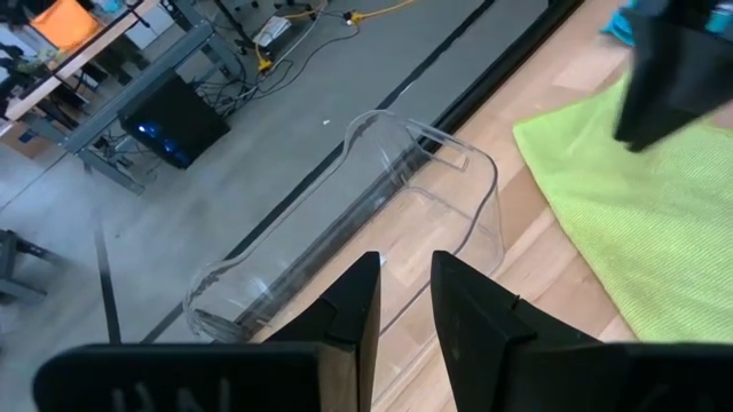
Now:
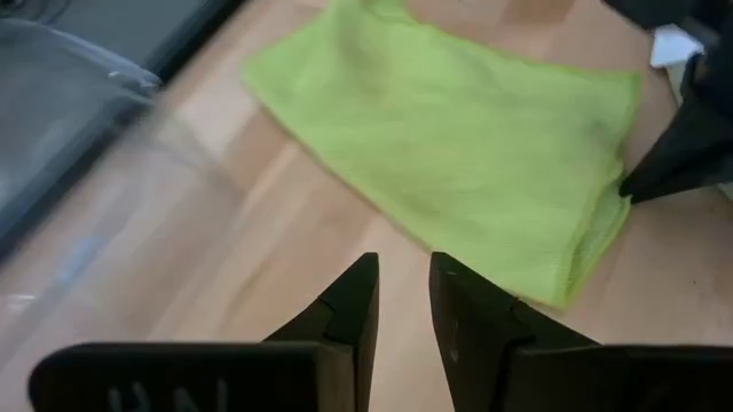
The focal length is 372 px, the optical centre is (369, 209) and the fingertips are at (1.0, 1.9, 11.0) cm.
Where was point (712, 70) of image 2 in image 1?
out of view
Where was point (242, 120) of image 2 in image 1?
[510, 173]
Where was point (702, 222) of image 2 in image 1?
out of view
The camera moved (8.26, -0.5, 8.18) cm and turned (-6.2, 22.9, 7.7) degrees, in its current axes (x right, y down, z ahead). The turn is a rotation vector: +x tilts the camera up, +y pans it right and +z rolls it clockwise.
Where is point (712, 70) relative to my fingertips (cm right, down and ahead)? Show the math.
In image 1: out of view, so can't triangulate
Depth ≈ 16.3 cm
Right of the camera ≈ 15.2 cm
Down from the camera ≈ -6.2 cm
From the fingertips = (right, down, depth) − fingertips = (15.2, -6.2, 16.3) − (1.0, 1.9, 11.0) = (14.2, -8.1, 5.3) cm
Would closing now pinch that exact spot? no
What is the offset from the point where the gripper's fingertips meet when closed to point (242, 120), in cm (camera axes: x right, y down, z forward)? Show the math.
In image 1: (510, 173)
Lens distortion: small
Without the rotation = (510, 173) rotated by (6.2, -22.9, -7.7) degrees = (348, 127)
Shift in x = 348 − 242 = 106 px
Pixels from centre = 348 − 369 = -21 px
Depth = (focal length × move right − pixels from centre × move ahead) / shift = (372 × 8.26 − (-21) × 8.18) / 106 = (3072.72 − (-171.78)) / 106 = 3244.5 / 106 = 30.6 cm
Right of the camera = (x − centre x) × depth / focal length = (242 − 369) × 30.6 / 372 = -10.4 cm
Down from the camera = (y − centre y) × depth / focal length = (120 − 209) × 30.6 / 372 = -7.3 cm
From the fingertips = (right, down, depth) − fingertips = (-10.4, -7.3, 30.6) − (1.0, 1.9, 11.0) = (-11.4, -9.2, 19.6) cm
Would closing now pinch that exact spot? no
